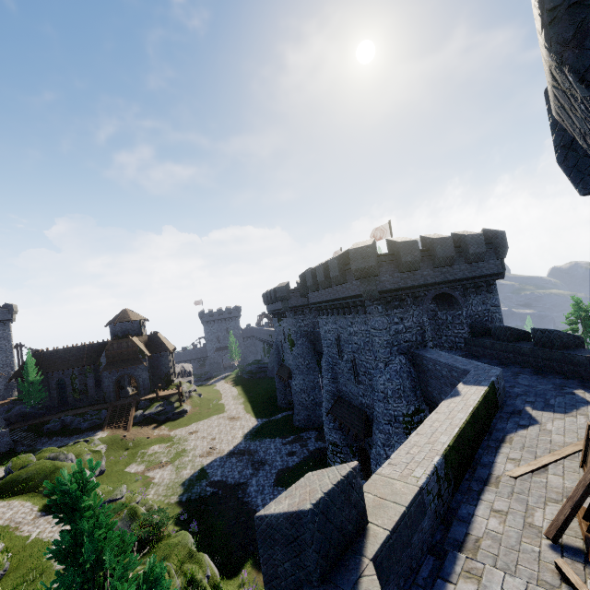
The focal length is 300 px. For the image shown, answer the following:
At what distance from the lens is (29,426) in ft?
127

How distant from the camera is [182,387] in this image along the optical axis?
48.7 metres

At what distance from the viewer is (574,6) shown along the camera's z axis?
2.03 meters

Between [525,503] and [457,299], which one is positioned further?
[457,299]

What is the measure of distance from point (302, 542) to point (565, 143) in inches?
267

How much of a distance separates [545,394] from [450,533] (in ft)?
28.2

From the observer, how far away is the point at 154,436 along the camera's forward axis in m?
37.8

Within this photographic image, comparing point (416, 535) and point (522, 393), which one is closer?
point (416, 535)

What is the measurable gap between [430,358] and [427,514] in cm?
1126

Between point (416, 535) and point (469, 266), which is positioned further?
point (469, 266)

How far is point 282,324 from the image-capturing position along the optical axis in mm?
39938

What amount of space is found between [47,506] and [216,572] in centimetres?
1541

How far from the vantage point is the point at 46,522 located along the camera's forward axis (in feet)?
63.9

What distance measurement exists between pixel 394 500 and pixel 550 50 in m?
6.23

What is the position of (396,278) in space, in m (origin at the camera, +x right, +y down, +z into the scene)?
(6.06, -0.96, 17.56)

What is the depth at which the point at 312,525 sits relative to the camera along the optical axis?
12.8 feet

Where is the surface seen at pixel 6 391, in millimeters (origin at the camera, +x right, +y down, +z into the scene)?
(-52063, 17410, 53312)

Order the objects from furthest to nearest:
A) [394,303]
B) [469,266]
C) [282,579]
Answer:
1. [469,266]
2. [394,303]
3. [282,579]

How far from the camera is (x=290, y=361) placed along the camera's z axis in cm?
3847

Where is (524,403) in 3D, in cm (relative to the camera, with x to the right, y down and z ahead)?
(828, 391, 1066)

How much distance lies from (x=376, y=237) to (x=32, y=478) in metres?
37.2

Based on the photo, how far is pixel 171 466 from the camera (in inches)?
1163

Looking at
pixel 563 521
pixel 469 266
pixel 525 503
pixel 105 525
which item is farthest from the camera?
pixel 469 266
